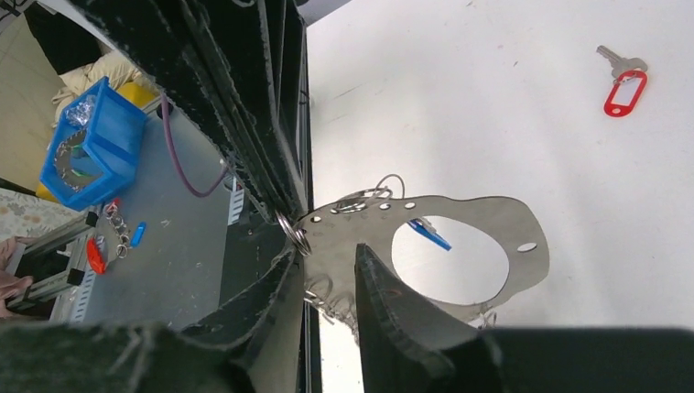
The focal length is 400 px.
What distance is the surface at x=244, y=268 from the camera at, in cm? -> Its depth is about 51.0 cm.
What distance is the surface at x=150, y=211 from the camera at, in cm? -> Its depth is about 70.0 cm.
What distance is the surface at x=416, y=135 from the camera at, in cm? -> Its depth is about 47.2 cm.
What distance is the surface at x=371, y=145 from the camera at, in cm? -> Its depth is about 50.0 cm.
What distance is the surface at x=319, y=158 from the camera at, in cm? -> Its depth is about 53.8 cm.
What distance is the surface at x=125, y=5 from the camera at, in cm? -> Its depth is about 9.1 cm.
